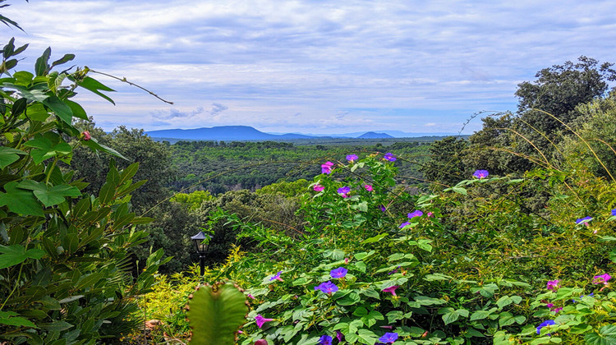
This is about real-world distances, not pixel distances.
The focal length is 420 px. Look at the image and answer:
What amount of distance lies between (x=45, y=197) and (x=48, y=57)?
1.27 feet

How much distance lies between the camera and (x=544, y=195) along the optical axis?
36.4ft

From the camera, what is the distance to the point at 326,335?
1368mm

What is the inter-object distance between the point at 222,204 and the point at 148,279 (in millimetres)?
19889

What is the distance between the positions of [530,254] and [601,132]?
42.4ft

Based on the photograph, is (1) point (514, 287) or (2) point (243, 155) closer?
(1) point (514, 287)

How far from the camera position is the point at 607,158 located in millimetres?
11180

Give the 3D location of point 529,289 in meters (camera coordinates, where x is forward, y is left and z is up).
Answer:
(1.55, -0.81, -0.43)

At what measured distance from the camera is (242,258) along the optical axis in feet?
6.50

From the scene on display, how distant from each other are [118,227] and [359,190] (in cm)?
113

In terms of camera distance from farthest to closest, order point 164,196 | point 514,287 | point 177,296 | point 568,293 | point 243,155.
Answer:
point 243,155
point 164,196
point 177,296
point 514,287
point 568,293

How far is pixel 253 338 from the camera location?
147cm

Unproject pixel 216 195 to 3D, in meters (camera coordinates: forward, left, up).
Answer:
(26.16, 5.65, -1.44)

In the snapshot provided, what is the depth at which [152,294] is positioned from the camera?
242 centimetres

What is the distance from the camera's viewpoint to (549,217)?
2314mm

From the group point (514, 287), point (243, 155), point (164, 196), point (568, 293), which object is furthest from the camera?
point (243, 155)

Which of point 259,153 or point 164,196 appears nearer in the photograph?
point 164,196

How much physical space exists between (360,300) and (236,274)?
32.3 inches

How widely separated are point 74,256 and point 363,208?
1.04 meters

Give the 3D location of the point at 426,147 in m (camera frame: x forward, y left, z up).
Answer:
(18.84, -5.27, 1.11)

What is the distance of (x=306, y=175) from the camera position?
2.45 metres

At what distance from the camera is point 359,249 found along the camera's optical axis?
66.8 inches

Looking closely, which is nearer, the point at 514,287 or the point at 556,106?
the point at 514,287
